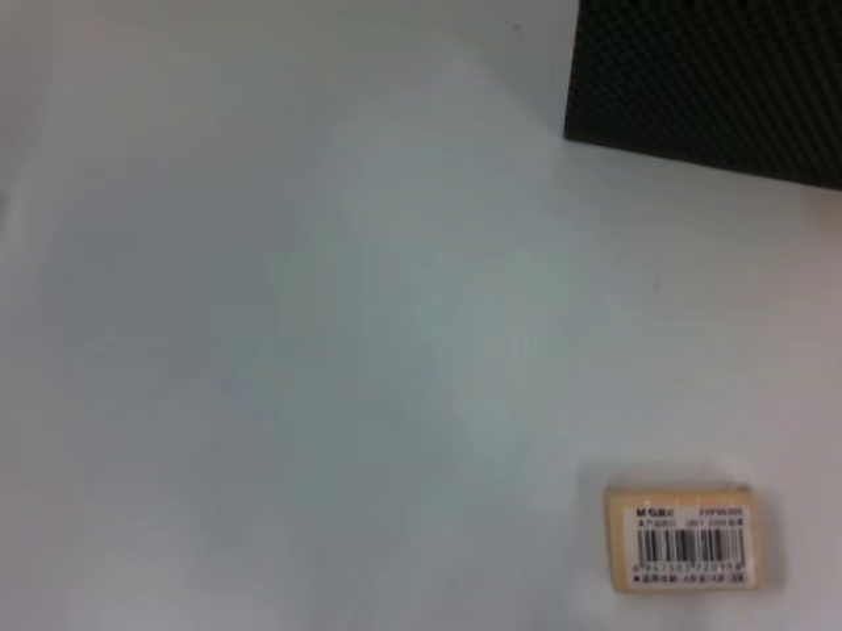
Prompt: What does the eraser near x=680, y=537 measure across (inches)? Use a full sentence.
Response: Width-wise, the eraser near x=680, y=537 comes in at 0.9 inches.

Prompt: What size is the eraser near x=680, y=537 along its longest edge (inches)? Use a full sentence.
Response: Lengthwise, the eraser near x=680, y=537 comes in at around 1.2 inches.

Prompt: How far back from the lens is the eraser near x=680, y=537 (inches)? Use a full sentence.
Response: The eraser near x=680, y=537 lies at roughly 6.8 inches from the camera.

